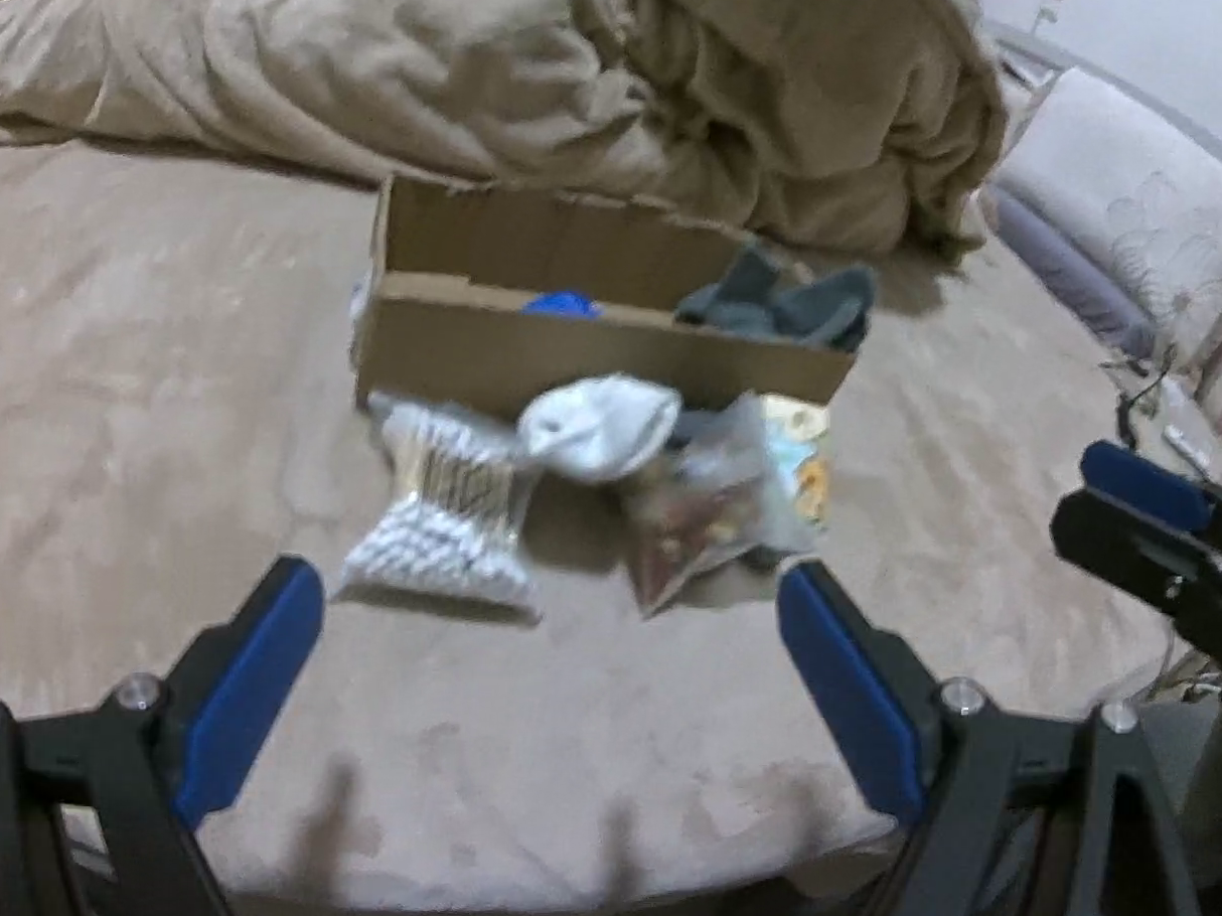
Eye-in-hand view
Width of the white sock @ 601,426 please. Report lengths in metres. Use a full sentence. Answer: The estimated width of the white sock @ 601,426 is 0.049m.
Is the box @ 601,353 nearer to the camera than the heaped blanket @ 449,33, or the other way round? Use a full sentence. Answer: Measured from the camera, the closer of the heaped blanket @ 449,33 and the box @ 601,353 is the box.
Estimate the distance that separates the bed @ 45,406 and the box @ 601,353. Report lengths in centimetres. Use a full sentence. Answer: The vector from the bed @ 45,406 to the box @ 601,353 has a length of 26.9cm.
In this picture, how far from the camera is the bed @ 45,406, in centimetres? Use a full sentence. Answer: From where the picture was taken, the bed @ 45,406 is about 22.6cm away.
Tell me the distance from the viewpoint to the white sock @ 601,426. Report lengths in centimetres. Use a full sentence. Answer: The distance from the camera to the white sock @ 601,426 is 21.1cm.
